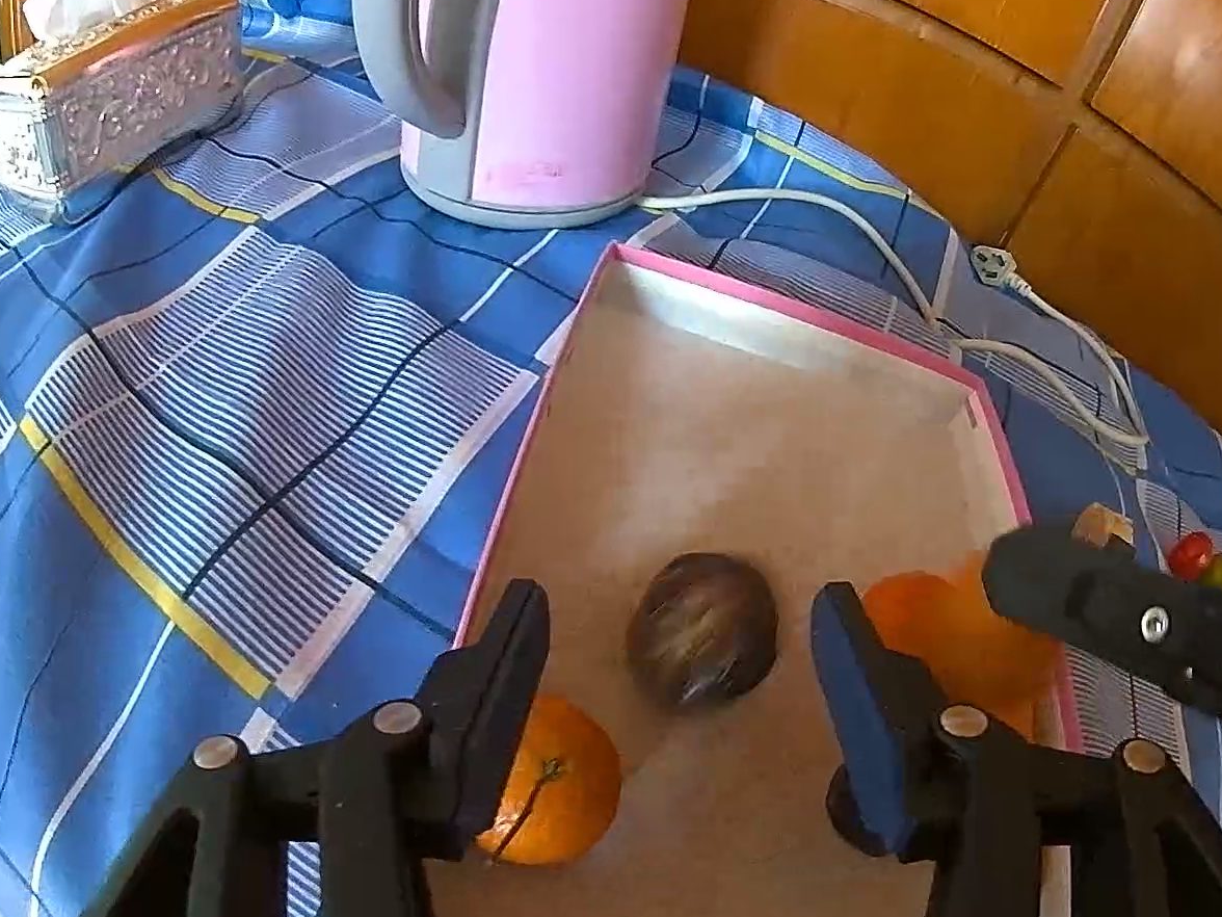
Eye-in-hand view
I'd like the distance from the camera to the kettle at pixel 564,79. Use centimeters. 25.3cm
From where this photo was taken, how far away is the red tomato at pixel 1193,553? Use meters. 0.282m
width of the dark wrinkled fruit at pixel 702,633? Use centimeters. 4.0cm
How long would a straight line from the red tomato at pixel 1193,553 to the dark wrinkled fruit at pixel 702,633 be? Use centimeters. 32.6cm
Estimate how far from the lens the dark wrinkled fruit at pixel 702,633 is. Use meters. 0.158m
